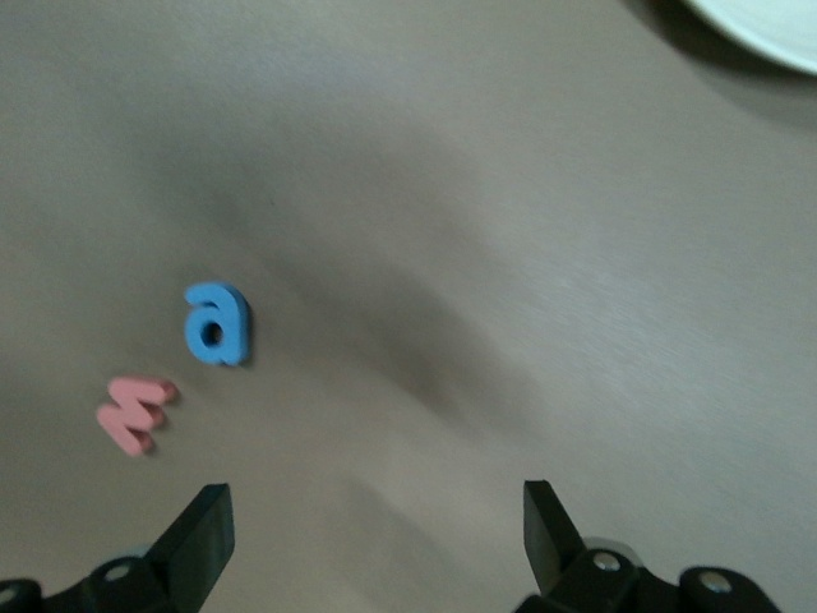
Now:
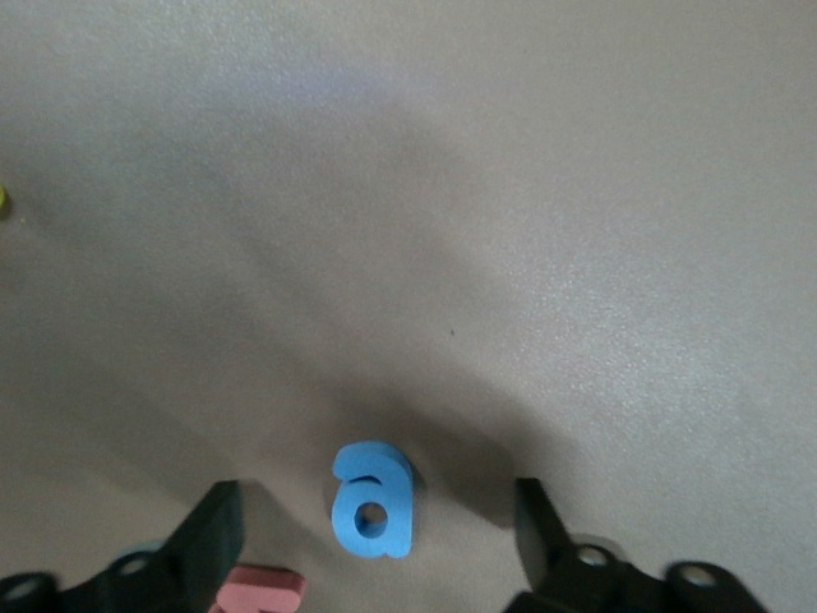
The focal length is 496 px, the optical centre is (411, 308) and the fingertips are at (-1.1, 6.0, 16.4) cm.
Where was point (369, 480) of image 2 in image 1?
[211, 306]
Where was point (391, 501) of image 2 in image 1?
[225, 322]
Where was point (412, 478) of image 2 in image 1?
[244, 308]
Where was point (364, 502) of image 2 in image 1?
[207, 321]
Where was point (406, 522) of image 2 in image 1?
[237, 339]
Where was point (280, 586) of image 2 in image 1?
[151, 382]
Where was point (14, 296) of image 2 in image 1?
out of view
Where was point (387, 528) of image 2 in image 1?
[224, 342]
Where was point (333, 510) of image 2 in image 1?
[185, 325]
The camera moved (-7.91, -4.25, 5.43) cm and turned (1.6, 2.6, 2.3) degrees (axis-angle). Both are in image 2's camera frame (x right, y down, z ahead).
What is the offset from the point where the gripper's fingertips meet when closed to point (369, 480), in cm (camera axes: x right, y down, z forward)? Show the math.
In image 1: (211, 306)
Lens distortion: small
Without the rotation = (211, 306) rotated by (-1.6, -2.6, -2.3) degrees = (185, 329)
Disparity in x = 185 − 369 = -184 px
Pixels from centre = 185 − 411 = -226 px
Depth = (focal length × move right − pixels from centre × move ahead) ÷ disparity = (496 × (-7.91) − (-226) × 5.43) ÷ (-184) = (-3923.36 − (-1227.18)) ÷ (-184) = -2696.18 ÷ (-184) = 14.7 cm
Right of the camera = (x − centre x) × depth ÷ focal length = (369 − 411) × 14.7 ÷ 496 = -1.2 cm
Down from the camera = (y − centre y) × depth ÷ focal length = (480 − 308) × 14.7 ÷ 496 = 5.1 cm
Offset = (right, down, depth) − fingertips = (-1.2, 5.1, 14.7) − (-1.1, 6.0, 16.4) = (-0.1, -0.9, -1.7) cm
Would the fingertips close on that exact spot? maybe
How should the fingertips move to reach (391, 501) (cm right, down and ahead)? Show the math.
In image 1: (225, 322)
Lens distortion: small
Without the rotation = (225, 322) rotated by (-1.6, -2.6, -2.3) degrees = (200, 344)
Disparity in x = 200 − 391 = -191 px
Pixels from centre = 200 − 411 = -211 px
Depth = (focal length × move right − pixels from centre × move ahead) ÷ disparity = (496 × (-7.91) − (-211) × 5.43) ÷ (-191) = (-3923.36 − (-1145.73)) ÷ (-191) = -2777.63 ÷ (-191) = 14.5 cm
Right of the camera = (x − centre x) × depth ÷ focal length = (391 − 411) × 14.5 ÷ 496 = -0.6 cm
Down from the camera = (y − centre y) × depth ÷ focal length = (501 − 308) × 14.5 ÷ 496 = 5.6 cm
Offset = (right, down, depth) − fingertips = (-0.6, 5.6, 14.5) − (-1.1, 6.0, 16.4) = (0.5, -0.4, -1.9) cm
Would the fingertips close on that exact spot? yes
